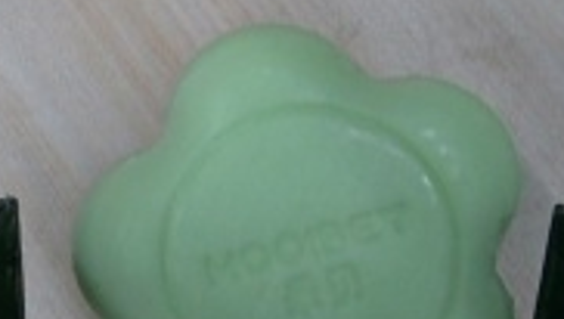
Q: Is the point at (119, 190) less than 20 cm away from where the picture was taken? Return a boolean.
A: True
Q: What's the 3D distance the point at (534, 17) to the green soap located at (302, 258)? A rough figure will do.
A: Somewhere around 7 cm.
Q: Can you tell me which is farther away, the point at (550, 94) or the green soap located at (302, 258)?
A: It would be the point at (550, 94).
